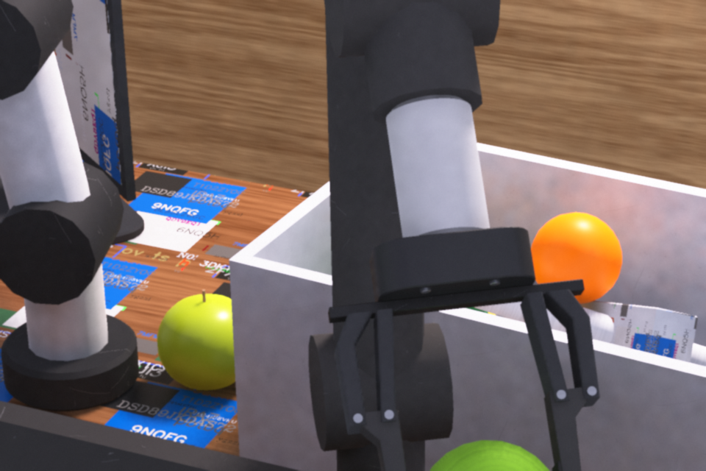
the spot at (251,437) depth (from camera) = 1.55 m
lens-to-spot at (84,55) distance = 1.68 m
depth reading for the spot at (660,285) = 1.61 m
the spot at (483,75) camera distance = 2.22 m
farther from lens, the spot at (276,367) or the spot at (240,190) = the spot at (240,190)
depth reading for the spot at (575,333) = 1.01 m
